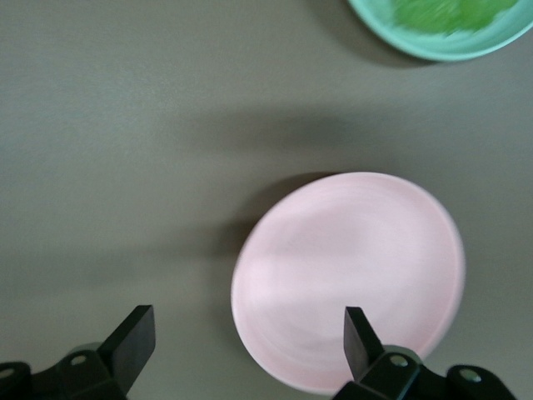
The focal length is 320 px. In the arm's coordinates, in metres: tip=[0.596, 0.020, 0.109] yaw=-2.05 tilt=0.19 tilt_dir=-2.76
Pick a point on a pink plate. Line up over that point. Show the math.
Pink plate: pixel (363, 239)
Going straight down, the gripper lands at: (238, 258)
Offset right in the picture: about 0.112 m
Offset up in the picture: about 0.002 m
Picture right, in the arm's axes = (cos(yaw), sin(yaw)) = (cos(-2.05), sin(-2.05)) = (-0.461, -0.887)
Picture up, in the arm's axes = (-sin(yaw), cos(yaw)) = (0.887, -0.461)
Move = offset right * picture right + offset up * picture up = 0.112 * (-0.461, -0.887) + 0.002 * (0.887, -0.461) = (-0.050, -0.100) m
New position = tip + move = (0.596, 0.020) + (-0.050, -0.100) = (0.546, -0.080) m
Length of the move = sqrt((-0.050)^2 + (-0.100)^2) = 0.112 m
Lined up before moving (within 0.02 m)? 0.112 >= 0.02, so no
